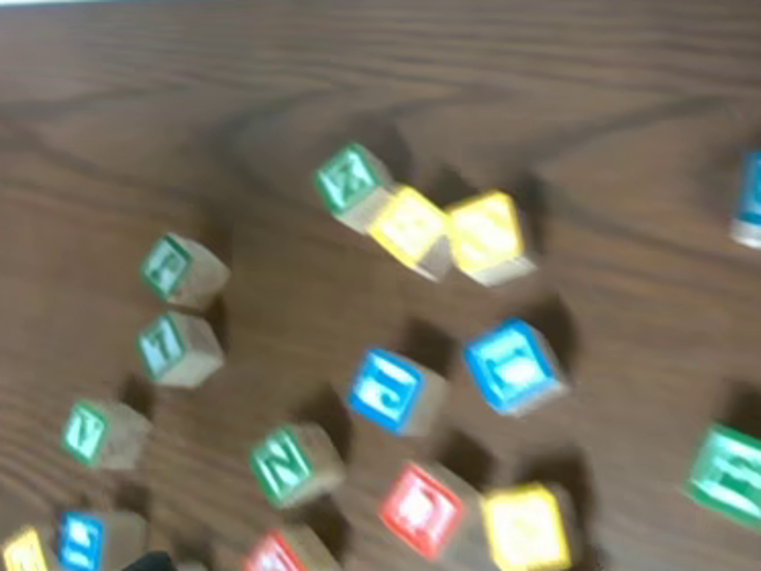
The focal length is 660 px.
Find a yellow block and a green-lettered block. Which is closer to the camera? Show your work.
Yellow block: pixel (523, 510), depth ≈ 27.7 cm
Green-lettered block: pixel (739, 478), depth ≈ 24.8 cm
Compare the depths: 24.8 < 27.7
Closer to the camera: green-lettered block
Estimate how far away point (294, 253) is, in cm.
37.6
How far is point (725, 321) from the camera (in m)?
0.284
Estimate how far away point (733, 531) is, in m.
0.272
